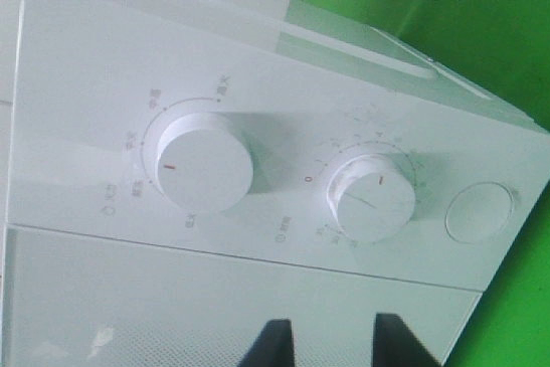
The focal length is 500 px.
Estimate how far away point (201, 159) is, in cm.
19.0
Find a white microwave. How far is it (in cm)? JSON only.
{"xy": [231, 166], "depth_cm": 19.3}
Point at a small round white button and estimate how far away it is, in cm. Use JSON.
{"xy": [479, 211], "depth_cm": 24.5}
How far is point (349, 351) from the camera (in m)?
0.276
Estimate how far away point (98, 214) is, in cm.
21.0
